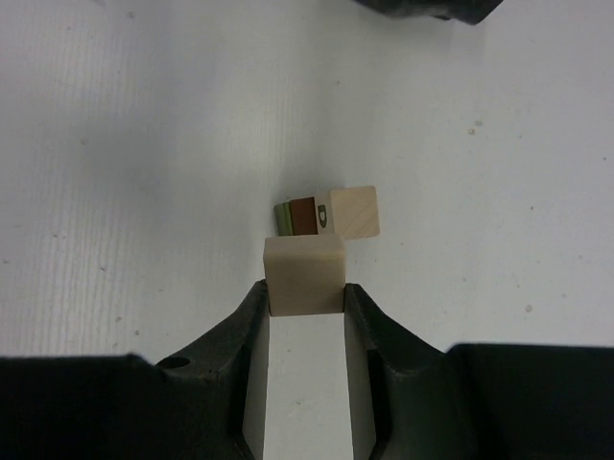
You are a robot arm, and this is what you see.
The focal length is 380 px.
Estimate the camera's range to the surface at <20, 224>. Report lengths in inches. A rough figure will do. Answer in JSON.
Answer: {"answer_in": 9}
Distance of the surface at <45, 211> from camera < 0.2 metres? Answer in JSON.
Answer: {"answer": false}
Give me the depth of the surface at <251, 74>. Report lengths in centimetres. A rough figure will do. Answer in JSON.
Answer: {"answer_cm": 28}
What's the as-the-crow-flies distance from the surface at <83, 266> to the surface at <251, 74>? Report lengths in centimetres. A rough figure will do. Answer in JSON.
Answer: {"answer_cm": 18}
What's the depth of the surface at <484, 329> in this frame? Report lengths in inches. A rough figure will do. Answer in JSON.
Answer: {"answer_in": 14}
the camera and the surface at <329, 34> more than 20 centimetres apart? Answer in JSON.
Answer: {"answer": true}
